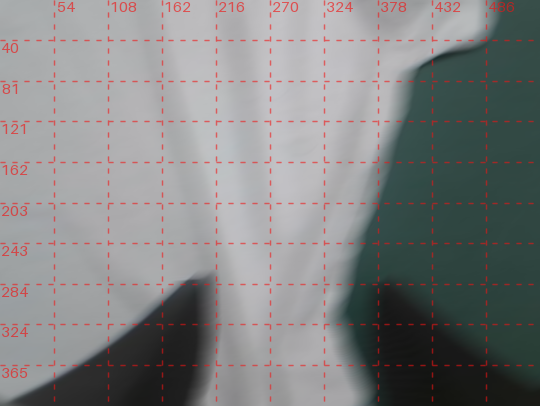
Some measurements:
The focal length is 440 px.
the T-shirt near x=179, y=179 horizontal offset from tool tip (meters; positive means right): -0.09
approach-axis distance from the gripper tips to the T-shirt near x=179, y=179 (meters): 0.23
